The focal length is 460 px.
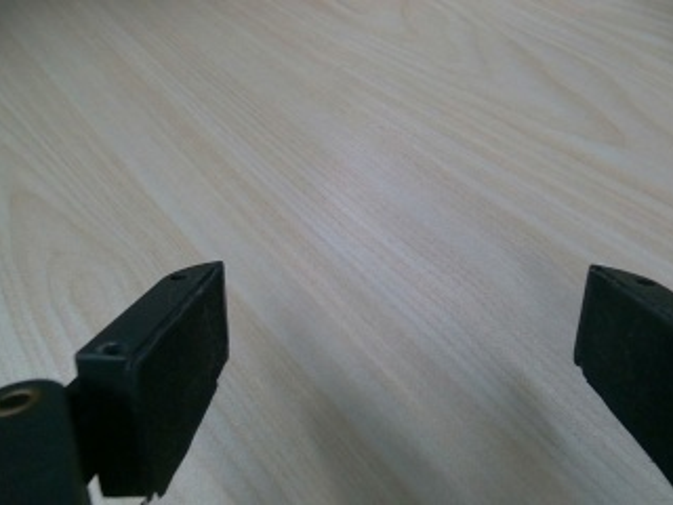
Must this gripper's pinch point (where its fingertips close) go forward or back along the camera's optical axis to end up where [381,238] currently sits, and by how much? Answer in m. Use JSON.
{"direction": "forward", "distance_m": 0.035}

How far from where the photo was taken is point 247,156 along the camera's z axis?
0.564ft

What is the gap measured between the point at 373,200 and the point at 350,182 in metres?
0.012

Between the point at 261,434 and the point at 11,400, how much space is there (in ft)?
0.227

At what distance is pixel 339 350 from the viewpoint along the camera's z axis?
130mm

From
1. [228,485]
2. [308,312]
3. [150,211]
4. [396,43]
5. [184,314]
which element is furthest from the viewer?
[396,43]

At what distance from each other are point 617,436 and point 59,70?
0.842ft

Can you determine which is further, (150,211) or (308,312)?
(150,211)

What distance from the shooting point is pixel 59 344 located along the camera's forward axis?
0.143 meters

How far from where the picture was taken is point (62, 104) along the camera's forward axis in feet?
0.659

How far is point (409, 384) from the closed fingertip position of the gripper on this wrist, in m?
0.030

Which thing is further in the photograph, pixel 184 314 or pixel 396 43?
pixel 396 43

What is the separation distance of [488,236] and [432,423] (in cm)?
6.0

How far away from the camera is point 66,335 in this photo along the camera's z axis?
0.144m

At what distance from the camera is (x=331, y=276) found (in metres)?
0.142

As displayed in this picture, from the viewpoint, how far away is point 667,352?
0.068 metres

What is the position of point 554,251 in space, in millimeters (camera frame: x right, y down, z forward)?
(67, 0, 136)

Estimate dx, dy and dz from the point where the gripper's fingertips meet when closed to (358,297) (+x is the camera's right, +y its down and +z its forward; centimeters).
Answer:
(-0.7, 0.5, 2.6)

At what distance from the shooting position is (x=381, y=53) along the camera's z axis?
191 mm

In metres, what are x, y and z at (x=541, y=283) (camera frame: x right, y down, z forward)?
(0.061, 0.009, 0.132)

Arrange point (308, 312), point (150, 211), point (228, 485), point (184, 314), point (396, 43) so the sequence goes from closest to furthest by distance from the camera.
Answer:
1. point (184, 314)
2. point (228, 485)
3. point (308, 312)
4. point (150, 211)
5. point (396, 43)

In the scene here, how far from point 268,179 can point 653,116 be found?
13.9 centimetres

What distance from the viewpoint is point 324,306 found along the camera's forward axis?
13.8 centimetres

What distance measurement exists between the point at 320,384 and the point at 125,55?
7.04 inches

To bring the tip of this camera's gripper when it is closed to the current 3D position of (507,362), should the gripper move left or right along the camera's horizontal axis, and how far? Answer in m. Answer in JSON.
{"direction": "right", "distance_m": 0.033}

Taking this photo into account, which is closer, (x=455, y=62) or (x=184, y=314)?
(x=184, y=314)

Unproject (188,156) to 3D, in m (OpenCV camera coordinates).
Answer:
(-0.056, -0.036, 0.176)
